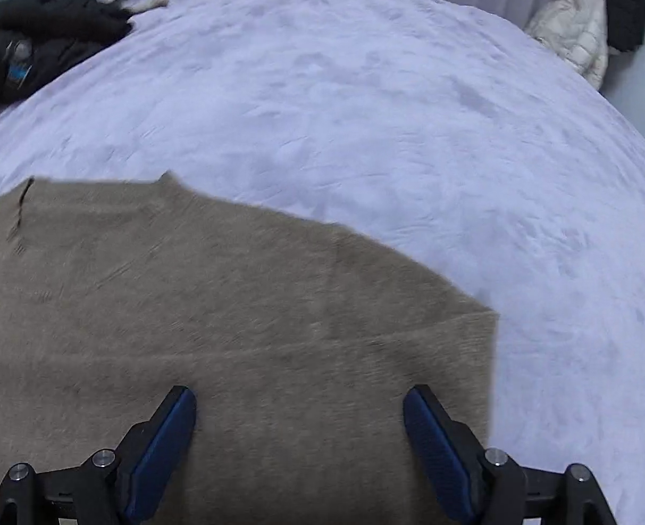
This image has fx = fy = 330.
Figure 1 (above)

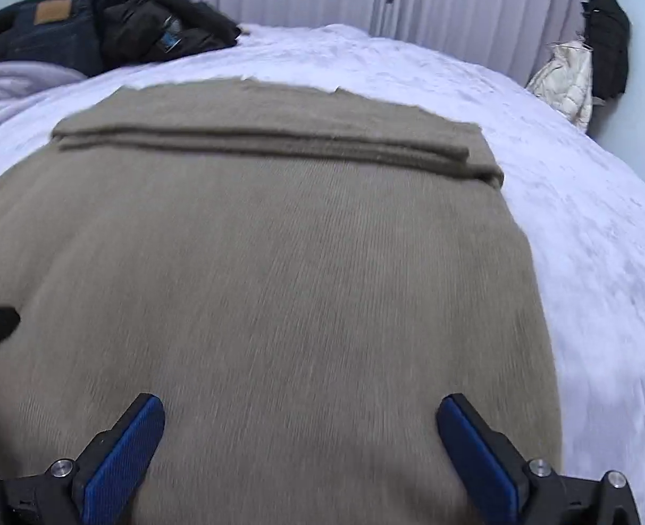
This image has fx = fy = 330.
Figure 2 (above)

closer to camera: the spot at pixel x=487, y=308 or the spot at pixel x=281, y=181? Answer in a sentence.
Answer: The nearer one is the spot at pixel x=487, y=308.
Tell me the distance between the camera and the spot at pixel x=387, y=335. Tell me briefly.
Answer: Roughly 11.8 cm from the viewpoint.
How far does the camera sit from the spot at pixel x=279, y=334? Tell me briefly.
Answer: Roughly 11.4 cm.
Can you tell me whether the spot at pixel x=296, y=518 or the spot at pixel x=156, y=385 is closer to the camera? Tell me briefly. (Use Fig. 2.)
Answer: The spot at pixel x=296, y=518, by the look of it.
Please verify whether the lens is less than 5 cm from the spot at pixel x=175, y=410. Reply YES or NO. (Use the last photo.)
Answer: NO
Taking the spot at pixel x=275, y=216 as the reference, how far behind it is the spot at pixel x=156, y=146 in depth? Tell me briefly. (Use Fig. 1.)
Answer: Close to 4.6 cm.
